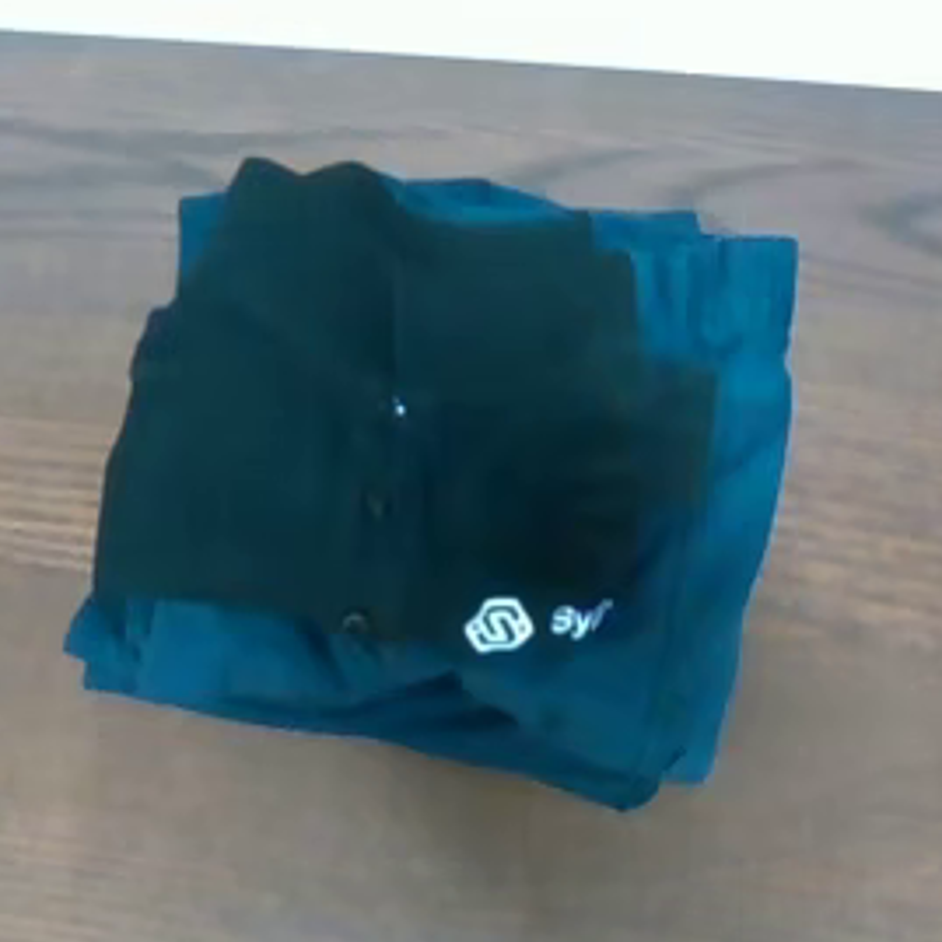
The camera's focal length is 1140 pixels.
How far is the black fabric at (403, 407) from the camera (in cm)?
43.4
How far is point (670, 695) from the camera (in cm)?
41.5
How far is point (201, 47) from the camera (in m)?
0.662
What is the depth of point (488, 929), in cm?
44.4
